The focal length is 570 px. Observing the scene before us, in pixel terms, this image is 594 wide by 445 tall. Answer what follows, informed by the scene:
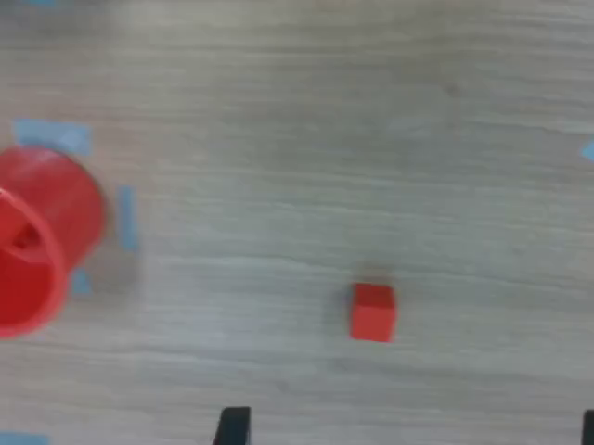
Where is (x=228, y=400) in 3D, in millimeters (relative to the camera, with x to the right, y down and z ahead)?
(-49, 128, 411)

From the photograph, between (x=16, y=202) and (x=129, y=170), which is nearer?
(x=16, y=202)

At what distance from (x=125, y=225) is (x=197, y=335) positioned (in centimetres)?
9.0

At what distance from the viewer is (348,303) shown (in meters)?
0.368

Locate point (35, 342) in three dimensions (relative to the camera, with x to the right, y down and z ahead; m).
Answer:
(-0.181, 0.082, 0.398)

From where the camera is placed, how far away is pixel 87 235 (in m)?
0.318

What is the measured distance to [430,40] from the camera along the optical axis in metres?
0.295

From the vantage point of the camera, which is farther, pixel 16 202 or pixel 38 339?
pixel 38 339

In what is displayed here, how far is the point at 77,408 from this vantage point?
42.3 centimetres

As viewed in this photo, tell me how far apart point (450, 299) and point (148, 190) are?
0.200 metres

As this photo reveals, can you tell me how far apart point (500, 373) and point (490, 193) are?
0.133 metres

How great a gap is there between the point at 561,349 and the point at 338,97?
0.728ft

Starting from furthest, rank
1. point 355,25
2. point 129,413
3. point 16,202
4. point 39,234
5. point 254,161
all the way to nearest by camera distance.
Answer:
point 129,413 > point 39,234 > point 254,161 > point 355,25 > point 16,202

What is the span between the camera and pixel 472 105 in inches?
12.13

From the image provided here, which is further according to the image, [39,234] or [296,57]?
[39,234]

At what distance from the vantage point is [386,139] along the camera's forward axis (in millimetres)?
319

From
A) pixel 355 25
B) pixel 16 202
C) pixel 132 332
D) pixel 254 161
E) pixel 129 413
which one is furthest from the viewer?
pixel 129 413

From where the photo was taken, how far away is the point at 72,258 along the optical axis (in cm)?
29.8

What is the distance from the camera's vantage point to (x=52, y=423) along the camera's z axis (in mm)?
431

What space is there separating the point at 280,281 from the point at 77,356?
0.158 metres

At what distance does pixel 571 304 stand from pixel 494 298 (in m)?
0.047

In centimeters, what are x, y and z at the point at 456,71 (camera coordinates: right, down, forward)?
(8.4, -8.0, 30.1)

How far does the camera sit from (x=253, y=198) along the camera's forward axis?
340mm
